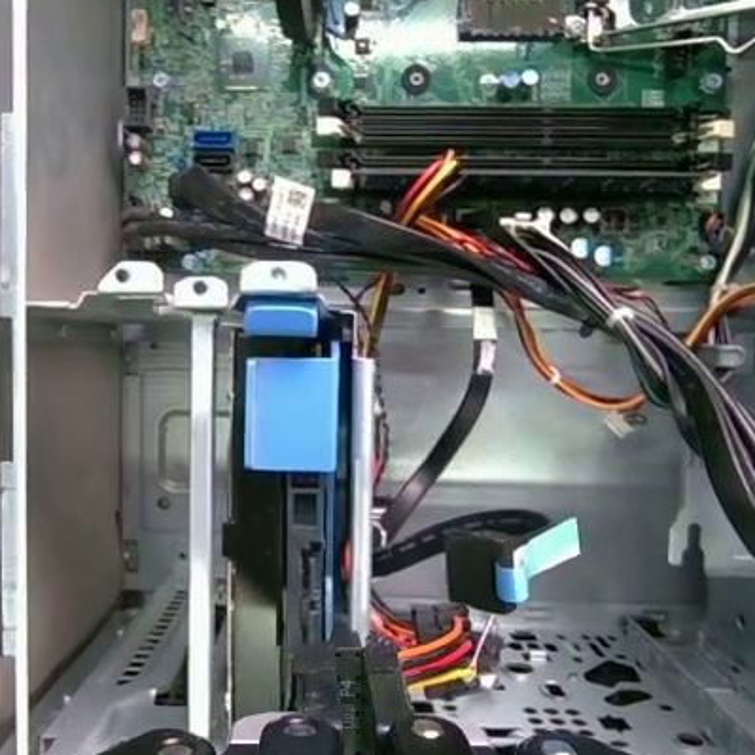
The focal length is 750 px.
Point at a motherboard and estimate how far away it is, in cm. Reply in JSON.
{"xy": [318, 52], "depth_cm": 30.5}
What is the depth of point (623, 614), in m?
0.326
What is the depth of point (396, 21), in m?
0.303
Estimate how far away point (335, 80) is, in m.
0.306
